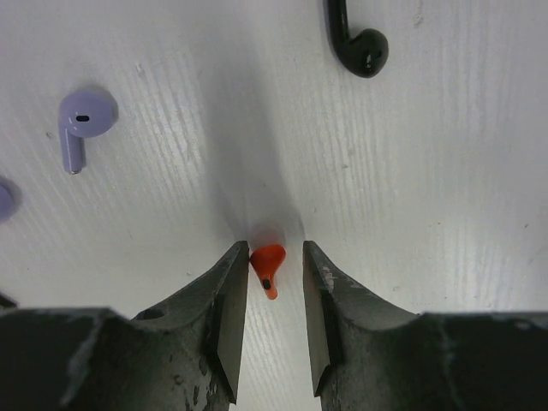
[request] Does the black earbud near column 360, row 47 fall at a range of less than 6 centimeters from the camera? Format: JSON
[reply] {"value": false}
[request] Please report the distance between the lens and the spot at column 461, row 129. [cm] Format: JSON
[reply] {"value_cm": 13.7}
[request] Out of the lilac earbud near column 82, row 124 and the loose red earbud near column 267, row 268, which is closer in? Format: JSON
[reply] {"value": "lilac earbud"}
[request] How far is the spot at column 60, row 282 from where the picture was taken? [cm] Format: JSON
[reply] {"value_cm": 15.4}
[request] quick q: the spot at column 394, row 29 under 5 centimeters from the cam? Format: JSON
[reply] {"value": false}
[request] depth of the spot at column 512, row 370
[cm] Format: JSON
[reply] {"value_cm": 3.1}
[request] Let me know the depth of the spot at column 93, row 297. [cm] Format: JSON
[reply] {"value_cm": 15.9}
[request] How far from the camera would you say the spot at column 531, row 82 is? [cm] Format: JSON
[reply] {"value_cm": 13.0}
